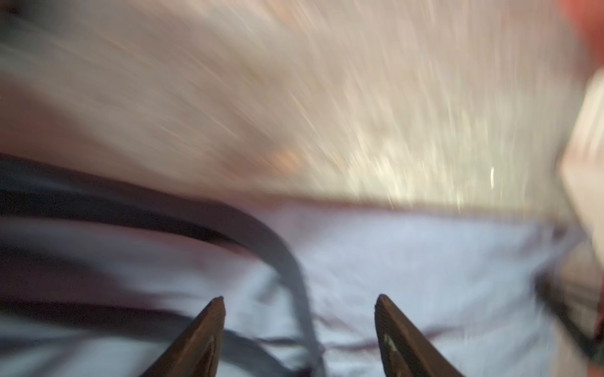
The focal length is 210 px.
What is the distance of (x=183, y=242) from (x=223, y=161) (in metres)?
0.054

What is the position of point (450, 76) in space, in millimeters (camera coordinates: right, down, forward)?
(164, -112, 229)

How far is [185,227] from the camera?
5.23 inches

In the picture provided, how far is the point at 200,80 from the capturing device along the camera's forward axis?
134 millimetres

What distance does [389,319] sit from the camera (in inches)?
3.12

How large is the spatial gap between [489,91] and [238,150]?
0.308 m

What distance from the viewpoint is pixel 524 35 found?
287 millimetres

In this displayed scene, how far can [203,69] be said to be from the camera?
134 millimetres

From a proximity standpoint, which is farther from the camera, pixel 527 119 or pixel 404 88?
pixel 527 119

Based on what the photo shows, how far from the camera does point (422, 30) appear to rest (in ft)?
0.691

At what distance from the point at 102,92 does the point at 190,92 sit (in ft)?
0.142

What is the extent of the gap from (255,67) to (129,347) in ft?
0.594

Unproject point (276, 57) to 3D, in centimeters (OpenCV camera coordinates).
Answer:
(-1.7, -8.8, 15.3)

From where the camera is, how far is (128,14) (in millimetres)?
119

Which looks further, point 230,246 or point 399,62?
point 399,62

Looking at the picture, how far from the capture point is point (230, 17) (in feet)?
0.459

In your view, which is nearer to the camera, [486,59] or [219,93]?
[219,93]
